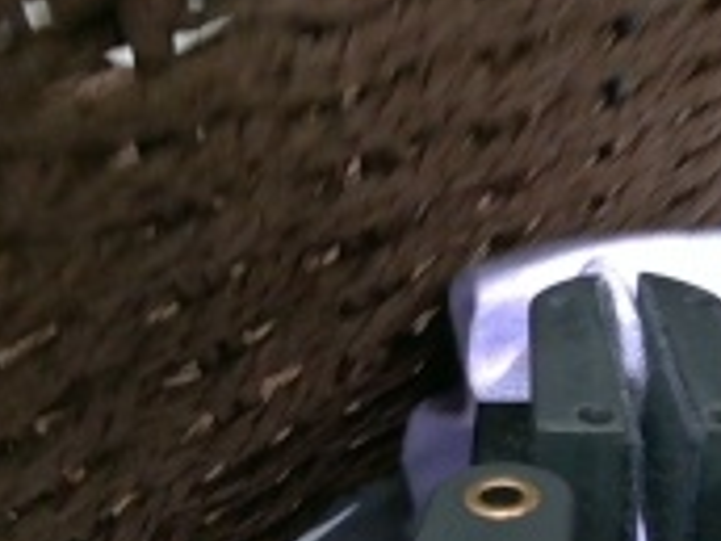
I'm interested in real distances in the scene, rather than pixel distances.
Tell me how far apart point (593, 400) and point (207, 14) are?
1.91 inches

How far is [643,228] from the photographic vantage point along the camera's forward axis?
178mm

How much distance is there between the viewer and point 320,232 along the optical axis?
113 mm

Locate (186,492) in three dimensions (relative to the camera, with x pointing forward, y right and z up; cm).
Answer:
(13.0, -2.3, -3.1)

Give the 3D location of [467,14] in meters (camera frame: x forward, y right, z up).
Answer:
(0.105, 0.013, 0.029)

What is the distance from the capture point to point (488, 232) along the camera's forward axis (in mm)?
134

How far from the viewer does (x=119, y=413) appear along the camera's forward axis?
110 millimetres

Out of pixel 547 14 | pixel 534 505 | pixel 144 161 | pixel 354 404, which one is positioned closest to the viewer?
pixel 534 505

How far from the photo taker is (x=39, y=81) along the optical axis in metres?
0.08

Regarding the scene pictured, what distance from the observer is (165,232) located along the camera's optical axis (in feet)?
0.32

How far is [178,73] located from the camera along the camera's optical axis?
8.6cm

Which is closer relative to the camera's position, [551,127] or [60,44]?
[60,44]

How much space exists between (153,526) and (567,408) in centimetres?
7.2

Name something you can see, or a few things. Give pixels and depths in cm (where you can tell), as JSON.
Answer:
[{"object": "cloth", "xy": [517, 304]}, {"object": "basket wall", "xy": [266, 115], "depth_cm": 9.5}]

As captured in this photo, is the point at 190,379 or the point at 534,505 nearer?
the point at 534,505

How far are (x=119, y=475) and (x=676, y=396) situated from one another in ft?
0.23

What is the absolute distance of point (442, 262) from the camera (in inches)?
5.07
